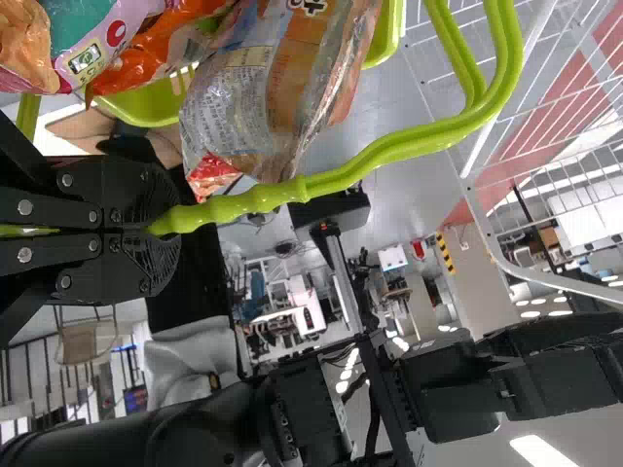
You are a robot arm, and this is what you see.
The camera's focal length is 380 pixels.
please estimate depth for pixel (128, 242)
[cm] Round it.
15

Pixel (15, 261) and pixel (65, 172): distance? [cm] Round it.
4

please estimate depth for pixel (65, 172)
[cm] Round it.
13

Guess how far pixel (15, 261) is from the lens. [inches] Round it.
4

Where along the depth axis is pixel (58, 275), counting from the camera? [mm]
122

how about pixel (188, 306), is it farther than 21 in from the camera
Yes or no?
Yes.

